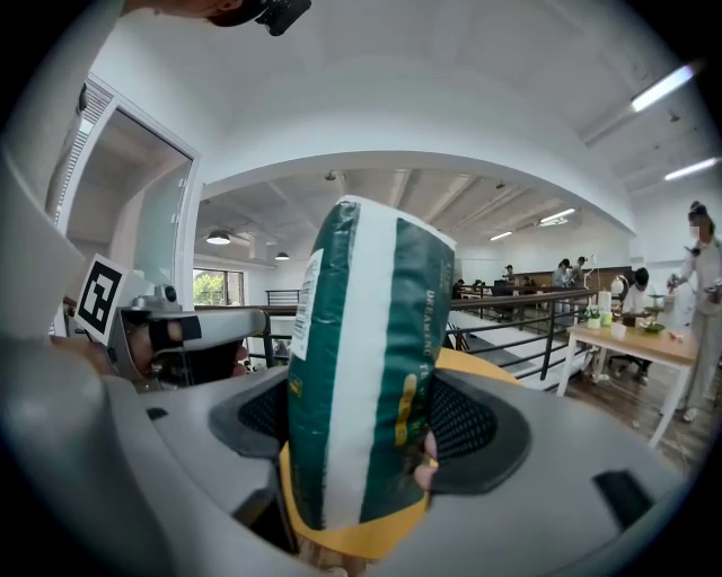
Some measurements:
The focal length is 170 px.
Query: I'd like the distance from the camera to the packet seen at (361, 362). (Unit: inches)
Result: roughly 2.2 in
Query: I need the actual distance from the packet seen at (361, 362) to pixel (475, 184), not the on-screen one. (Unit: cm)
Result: roughly 462.6 cm
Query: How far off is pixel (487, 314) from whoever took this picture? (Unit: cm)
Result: roughly 369.7 cm
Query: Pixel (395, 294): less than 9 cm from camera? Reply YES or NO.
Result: YES
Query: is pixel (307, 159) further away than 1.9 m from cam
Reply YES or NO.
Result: NO
